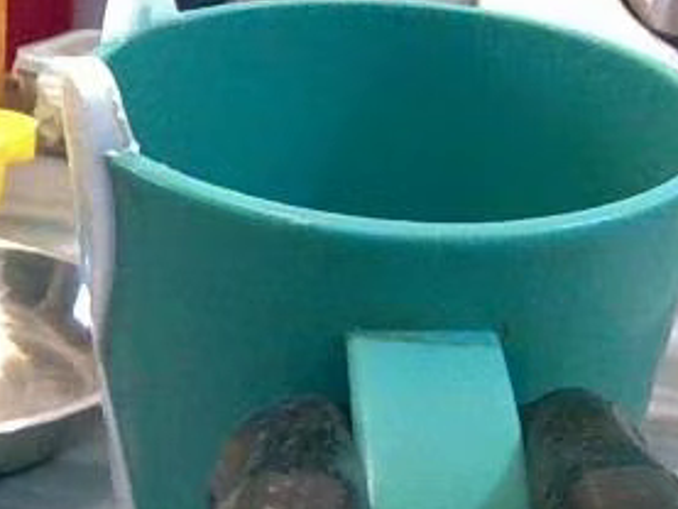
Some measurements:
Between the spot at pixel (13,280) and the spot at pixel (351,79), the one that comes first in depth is the spot at pixel (351,79).
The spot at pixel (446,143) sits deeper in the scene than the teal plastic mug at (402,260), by 7.4 cm.
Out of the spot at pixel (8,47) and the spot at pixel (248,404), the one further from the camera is the spot at pixel (8,47).
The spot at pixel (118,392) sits 12.2 cm from the camera.
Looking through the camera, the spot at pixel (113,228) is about 10.8 cm away.
